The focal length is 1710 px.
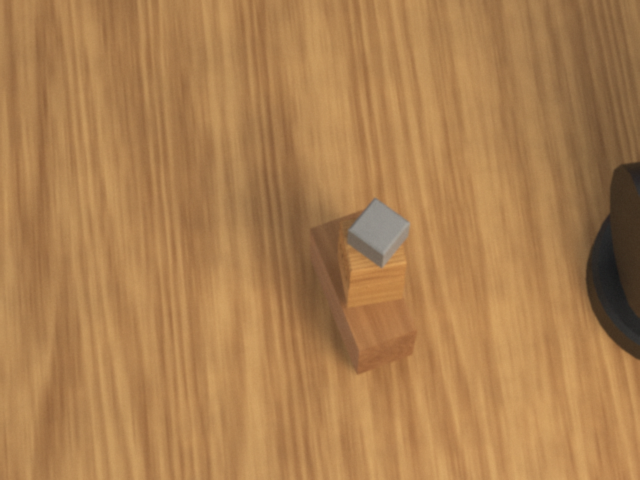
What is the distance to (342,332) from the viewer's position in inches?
47.21

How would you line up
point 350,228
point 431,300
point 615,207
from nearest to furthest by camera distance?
point 350,228, point 615,207, point 431,300

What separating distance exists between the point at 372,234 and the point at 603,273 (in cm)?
20.9

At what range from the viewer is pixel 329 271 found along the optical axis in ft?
3.820

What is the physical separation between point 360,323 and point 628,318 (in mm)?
187

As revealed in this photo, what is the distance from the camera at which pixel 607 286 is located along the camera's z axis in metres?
1.188

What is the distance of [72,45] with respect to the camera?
1.289 m

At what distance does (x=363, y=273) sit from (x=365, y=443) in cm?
15.1

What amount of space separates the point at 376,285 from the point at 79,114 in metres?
0.289

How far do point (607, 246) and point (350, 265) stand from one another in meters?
0.213

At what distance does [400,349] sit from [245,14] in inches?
11.60

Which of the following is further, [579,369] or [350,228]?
[579,369]

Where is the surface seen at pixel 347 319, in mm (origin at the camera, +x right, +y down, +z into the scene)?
(19, 53, 1153)

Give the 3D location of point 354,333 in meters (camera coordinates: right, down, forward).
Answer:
(0.023, 0.063, 1.150)

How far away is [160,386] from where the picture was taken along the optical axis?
3.933ft

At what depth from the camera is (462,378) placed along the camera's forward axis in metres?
1.202

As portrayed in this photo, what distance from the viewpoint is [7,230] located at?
1238mm

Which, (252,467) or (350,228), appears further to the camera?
(252,467)

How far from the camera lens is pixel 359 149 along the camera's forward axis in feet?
4.137

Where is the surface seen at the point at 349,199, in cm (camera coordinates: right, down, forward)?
(2.1, -2.9, 124.7)

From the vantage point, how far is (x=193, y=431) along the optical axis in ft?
3.897

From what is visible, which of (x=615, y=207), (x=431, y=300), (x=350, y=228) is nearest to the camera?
(x=350, y=228)
